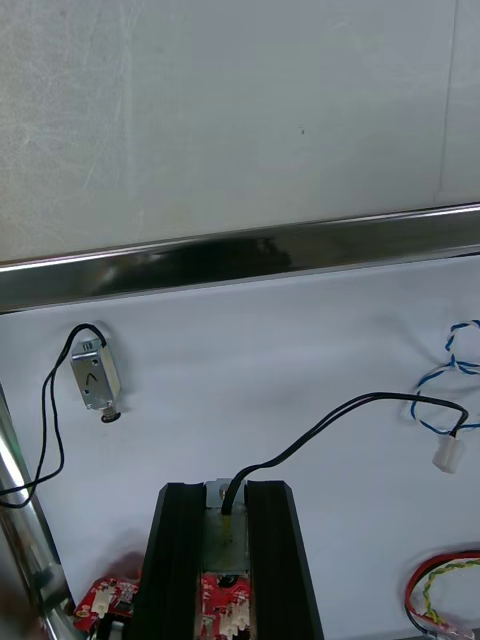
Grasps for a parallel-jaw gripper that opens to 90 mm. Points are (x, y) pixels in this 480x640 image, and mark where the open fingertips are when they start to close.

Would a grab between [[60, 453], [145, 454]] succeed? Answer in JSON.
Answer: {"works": false, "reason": "misses"}

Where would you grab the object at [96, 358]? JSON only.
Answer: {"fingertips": [[49, 376], [147, 363]]}

